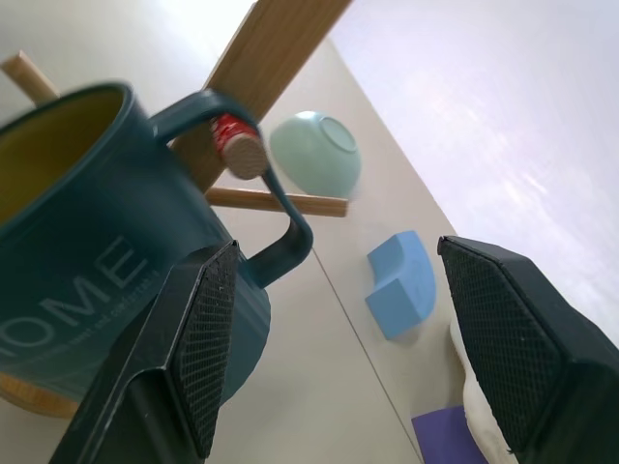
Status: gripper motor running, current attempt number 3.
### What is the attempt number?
Attempt 3

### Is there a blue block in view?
Yes, a light blue curved block is on the table.

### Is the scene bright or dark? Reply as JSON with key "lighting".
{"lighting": "bright"}

### Guess how far the handle @ (296, 237) is from the lens.
Around 15.8 cm

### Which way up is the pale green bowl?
The pale green bowl is upside down.

